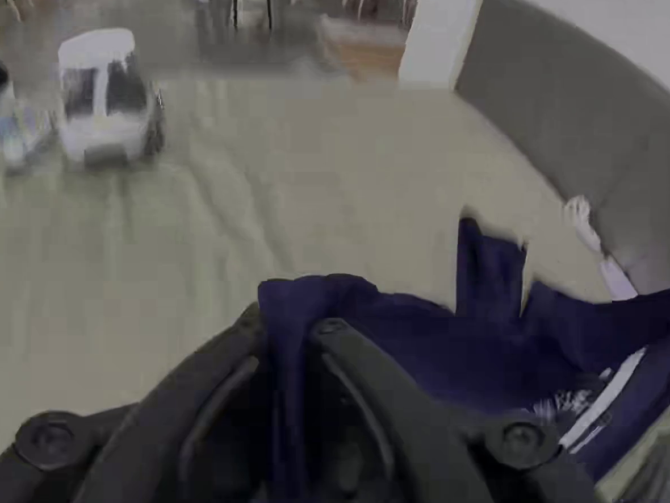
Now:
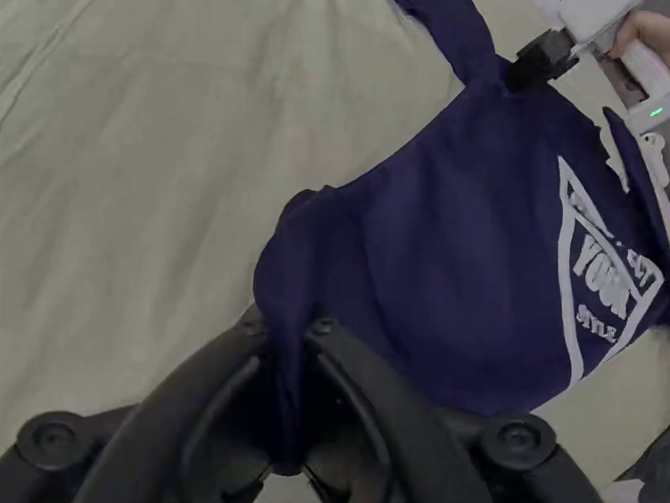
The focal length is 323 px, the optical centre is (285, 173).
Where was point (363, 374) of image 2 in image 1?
on the gripper
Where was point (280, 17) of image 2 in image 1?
[180, 330]
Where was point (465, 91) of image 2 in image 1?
hidden
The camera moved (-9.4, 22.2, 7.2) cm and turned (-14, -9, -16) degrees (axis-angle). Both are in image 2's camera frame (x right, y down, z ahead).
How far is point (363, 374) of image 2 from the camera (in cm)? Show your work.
In image 1: it moves with the camera, so can't triangulate
Depth by eye ≈ 6.9 cm
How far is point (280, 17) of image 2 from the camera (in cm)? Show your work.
In image 1: (180, 330)
Lens distortion: too large to triangulate
Depth by eye ≈ 31.0 cm
